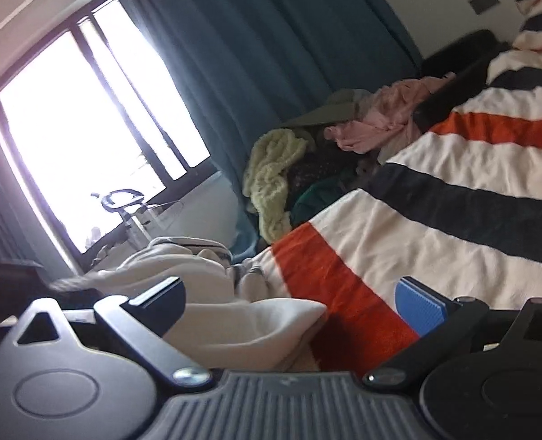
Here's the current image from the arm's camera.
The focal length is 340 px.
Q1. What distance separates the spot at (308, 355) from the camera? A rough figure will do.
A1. 32 centimetres

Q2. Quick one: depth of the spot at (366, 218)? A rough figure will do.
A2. 53 centimetres

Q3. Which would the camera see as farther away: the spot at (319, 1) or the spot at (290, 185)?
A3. The spot at (319, 1)

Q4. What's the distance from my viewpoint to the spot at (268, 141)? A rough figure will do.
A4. 152 centimetres

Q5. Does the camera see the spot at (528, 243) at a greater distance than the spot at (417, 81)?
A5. No

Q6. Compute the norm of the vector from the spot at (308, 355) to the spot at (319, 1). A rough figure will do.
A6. 189 centimetres

